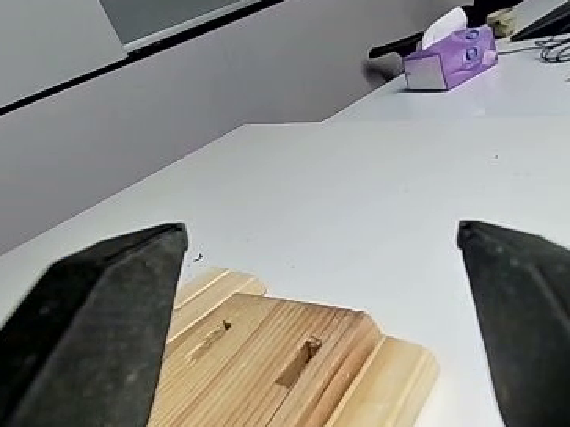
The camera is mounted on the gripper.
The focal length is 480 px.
Length of the straight line joining the surface at x=299, y=410 and the surface at x=394, y=154?
1: 38 centimeters 2: 64 centimeters
Answer: 1
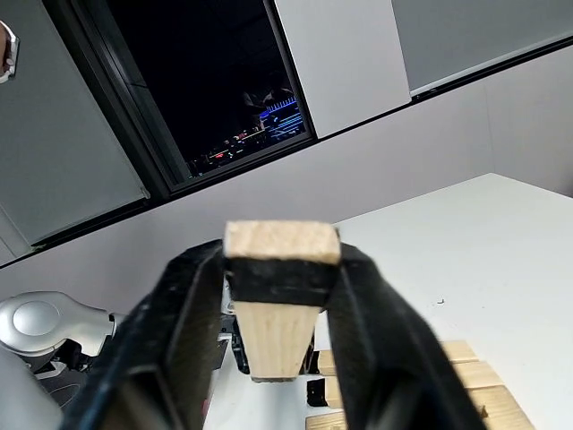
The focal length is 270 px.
Length of the straight line joining the surface at x=45, y=337 and the surface at x=415, y=263?
1: 60 centimeters 2: 32 centimeters
Answer: 1
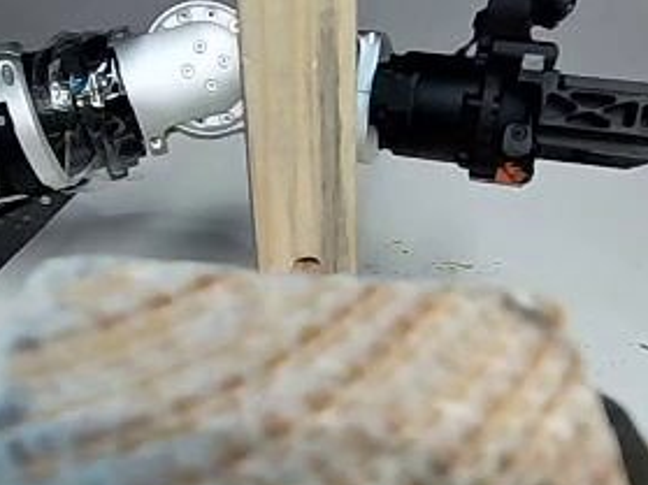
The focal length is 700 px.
Length of the straight line joining the surface at x=342, y=140 and the surface at x=112, y=158?
1: 28 centimeters 2: 14 centimeters
Answer: 2
